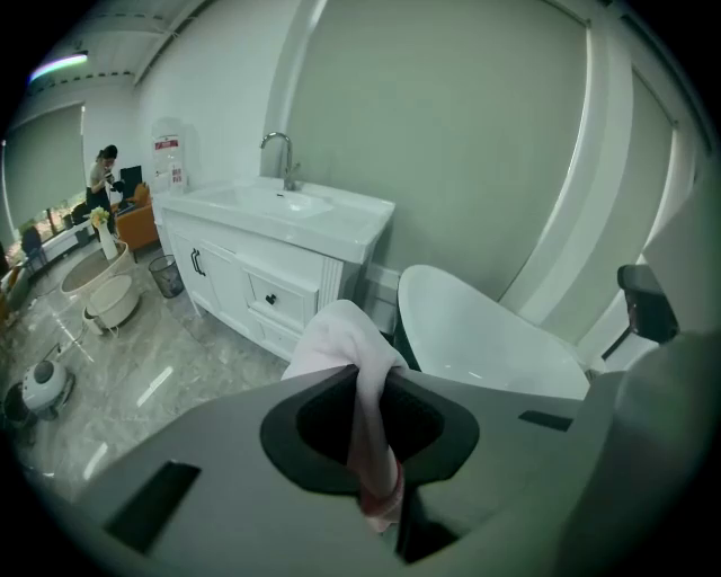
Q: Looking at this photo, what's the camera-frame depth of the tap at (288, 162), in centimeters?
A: Around 66.1 cm.
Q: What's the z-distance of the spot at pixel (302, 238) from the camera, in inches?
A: Around 13.4 in.
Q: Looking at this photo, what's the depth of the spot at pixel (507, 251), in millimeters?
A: Around 778 mm.
